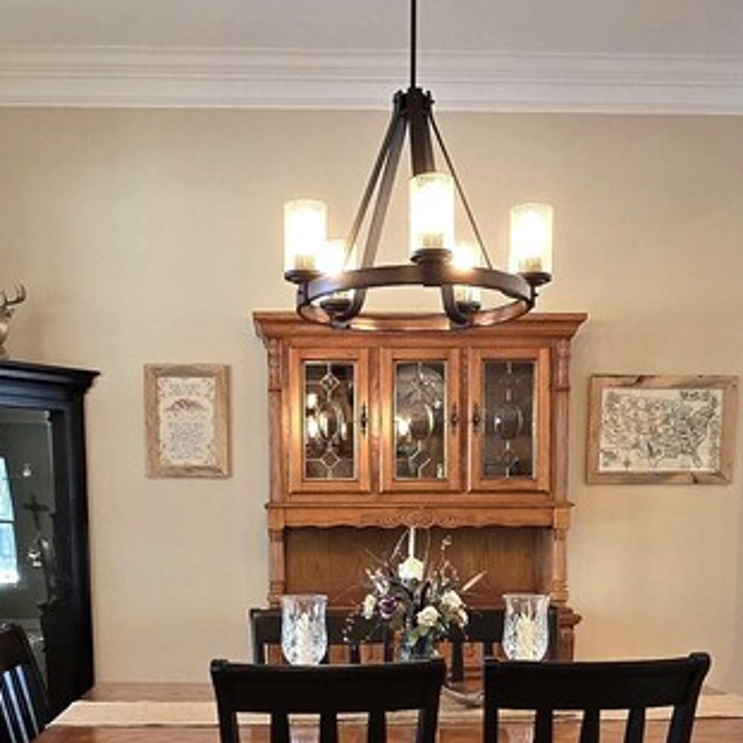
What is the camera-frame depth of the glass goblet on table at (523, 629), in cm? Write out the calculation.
Edge pixels: (526, 594), (526, 662)
Real size parallel to the image plane: about 17.4 cm
Size in pixels = 662 - 594 = 68 px
Focal length: about 890 px
Distance from the camera = focal length * real size / size in pixels = 890 * 17.4 / 68 = 227.7 cm
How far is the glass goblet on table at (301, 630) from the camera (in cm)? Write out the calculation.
Edge pixels: (303, 595), (304, 667)
Real size parallel to the image plane: about 18.3 cm
Size in pixels = sqrt((304 - 303)^2 + (667 - 595)^2) = 72 px
Distance from the camera = focal length * real size / size in pixels = 890 * 18.3 / 72 = 226.2 cm
